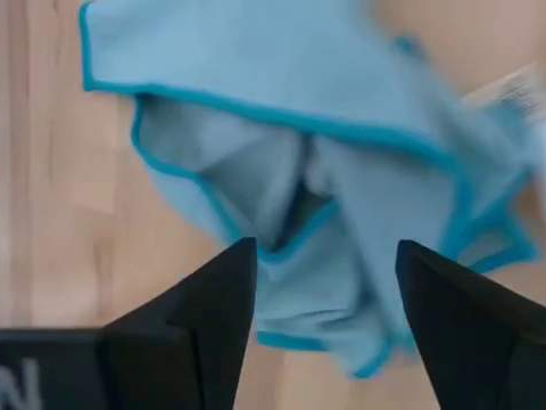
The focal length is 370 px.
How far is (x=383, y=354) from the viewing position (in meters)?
0.17

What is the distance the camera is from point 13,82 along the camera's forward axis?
0.964ft

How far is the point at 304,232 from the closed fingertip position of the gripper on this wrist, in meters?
0.05

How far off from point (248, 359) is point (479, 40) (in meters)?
0.21

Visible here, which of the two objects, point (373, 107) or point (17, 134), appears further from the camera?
point (17, 134)

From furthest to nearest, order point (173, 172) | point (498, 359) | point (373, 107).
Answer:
point (173, 172) > point (373, 107) > point (498, 359)

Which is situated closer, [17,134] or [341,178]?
[341,178]

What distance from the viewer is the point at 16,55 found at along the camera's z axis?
288mm

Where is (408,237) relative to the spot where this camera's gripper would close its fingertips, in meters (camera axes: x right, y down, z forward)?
(0.039, -0.006, 0.039)

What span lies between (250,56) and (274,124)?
3.5 centimetres

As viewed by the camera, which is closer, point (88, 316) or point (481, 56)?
point (481, 56)

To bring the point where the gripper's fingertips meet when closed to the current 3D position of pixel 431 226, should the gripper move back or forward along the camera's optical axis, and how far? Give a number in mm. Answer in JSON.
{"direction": "forward", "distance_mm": 35}

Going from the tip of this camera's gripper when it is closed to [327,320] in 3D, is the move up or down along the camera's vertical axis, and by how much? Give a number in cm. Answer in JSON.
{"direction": "down", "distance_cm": 3.4}

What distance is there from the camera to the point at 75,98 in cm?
27.1

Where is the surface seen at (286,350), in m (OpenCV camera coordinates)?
(0.008, 0.086, 0.220)

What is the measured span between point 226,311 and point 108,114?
22.7cm

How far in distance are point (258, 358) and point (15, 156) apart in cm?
25.1

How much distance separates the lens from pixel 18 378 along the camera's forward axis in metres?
0.04

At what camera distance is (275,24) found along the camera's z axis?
6.44 inches

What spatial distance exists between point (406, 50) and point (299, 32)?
0.164 feet

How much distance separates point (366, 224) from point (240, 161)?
0.222 ft

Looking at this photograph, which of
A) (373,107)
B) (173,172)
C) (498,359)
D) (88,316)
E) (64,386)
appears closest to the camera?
(64,386)

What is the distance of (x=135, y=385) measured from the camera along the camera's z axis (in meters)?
0.04

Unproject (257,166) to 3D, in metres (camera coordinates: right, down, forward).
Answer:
(-0.007, -0.018, 0.177)

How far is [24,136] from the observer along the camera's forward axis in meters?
0.30

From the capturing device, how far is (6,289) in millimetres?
334

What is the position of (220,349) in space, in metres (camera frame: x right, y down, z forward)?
(-0.010, 0.028, 0.072)
